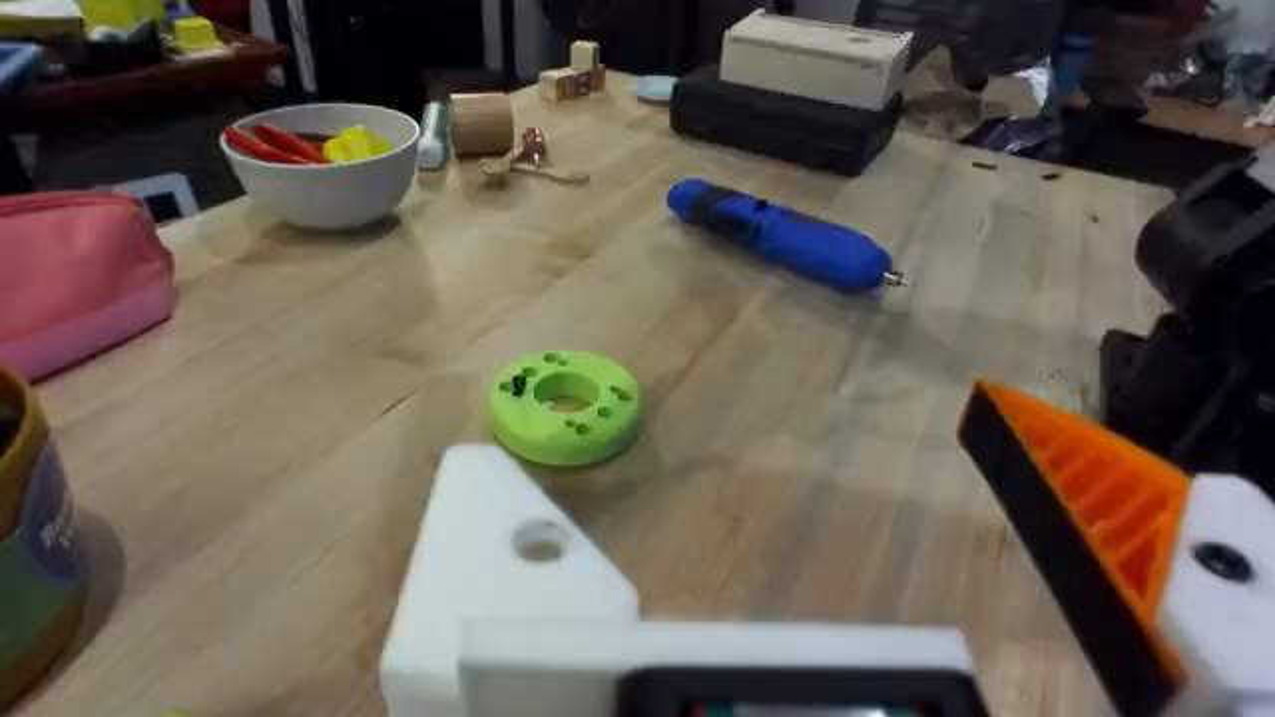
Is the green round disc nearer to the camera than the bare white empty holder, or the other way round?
bare white empty holder
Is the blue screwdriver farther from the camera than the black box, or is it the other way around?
black box
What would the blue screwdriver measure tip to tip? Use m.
0.212
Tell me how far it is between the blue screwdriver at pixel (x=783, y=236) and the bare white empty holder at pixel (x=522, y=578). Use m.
0.493
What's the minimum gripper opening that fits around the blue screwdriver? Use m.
0.044
